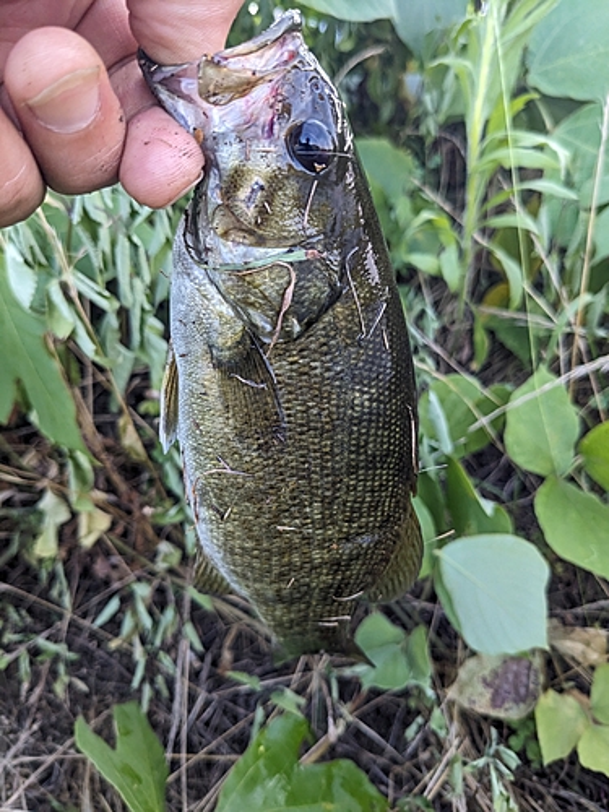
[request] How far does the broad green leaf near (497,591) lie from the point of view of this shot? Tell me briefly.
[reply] Depth: 0.354 m.
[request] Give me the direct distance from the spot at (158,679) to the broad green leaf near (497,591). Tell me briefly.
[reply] 0.202 m or so.
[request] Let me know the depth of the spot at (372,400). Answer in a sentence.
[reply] I'd say 0.316 m.
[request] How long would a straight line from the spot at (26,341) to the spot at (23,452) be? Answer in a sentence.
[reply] It's about 0.151 m.
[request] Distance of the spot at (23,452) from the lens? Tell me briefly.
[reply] 0.483 m.
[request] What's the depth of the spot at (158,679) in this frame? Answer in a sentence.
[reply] It's about 0.464 m away.
